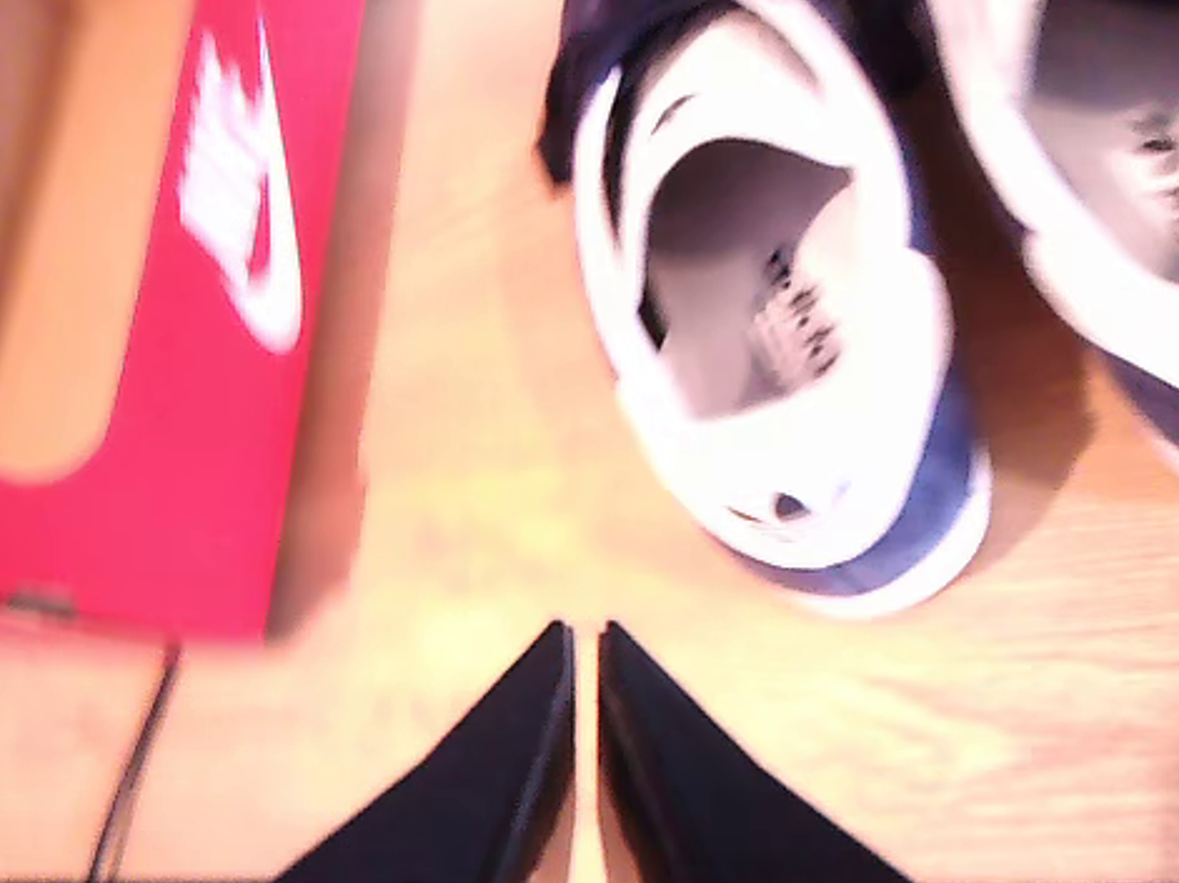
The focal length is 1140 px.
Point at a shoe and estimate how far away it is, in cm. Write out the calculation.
Position in the image: (764, 286)
Edge pixels: (586, 280), (909, 179)
Size in the image = sqrt((909 - 586)^2 + (280 - 179)^2) = 338 px
Real size: about 7.8 cm
Depth = focal length * real size / size in the image = 1140 * 7.8 / 338 = 26.3 cm
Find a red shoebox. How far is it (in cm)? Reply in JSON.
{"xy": [46, 158], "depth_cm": 54.1}
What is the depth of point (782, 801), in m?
0.089
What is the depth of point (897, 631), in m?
0.287
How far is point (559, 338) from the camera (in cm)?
36.5
